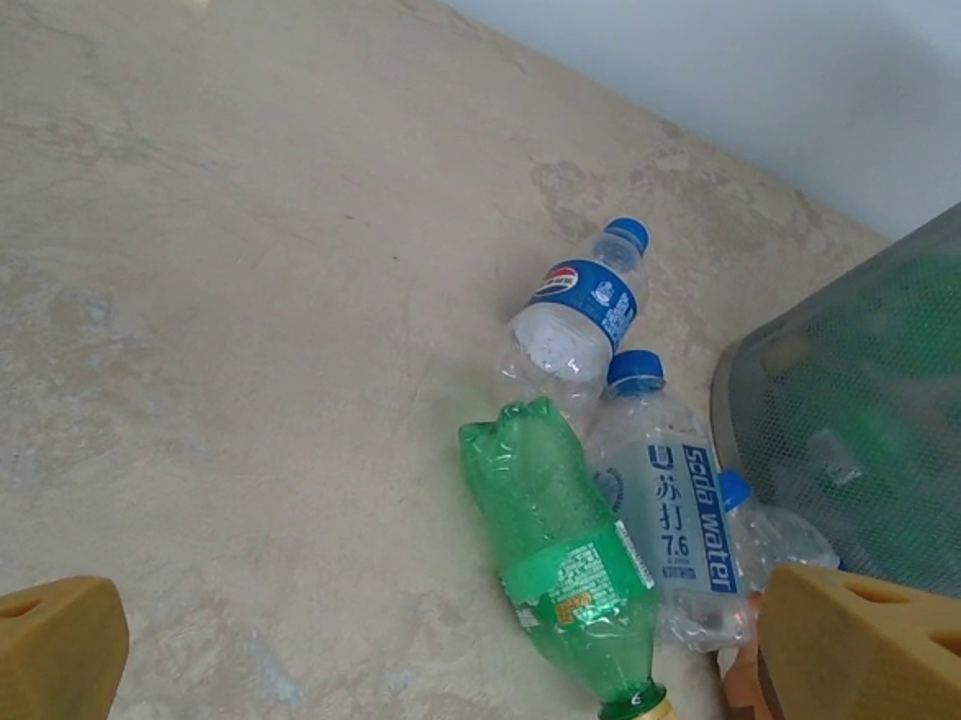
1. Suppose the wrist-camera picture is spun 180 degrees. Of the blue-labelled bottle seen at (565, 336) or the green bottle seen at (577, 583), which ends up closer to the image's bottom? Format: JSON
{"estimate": "the blue-labelled bottle"}
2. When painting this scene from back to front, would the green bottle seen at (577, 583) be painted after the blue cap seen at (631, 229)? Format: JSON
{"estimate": "yes"}
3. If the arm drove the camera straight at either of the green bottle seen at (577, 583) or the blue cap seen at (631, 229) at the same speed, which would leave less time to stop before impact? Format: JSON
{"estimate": "the green bottle"}
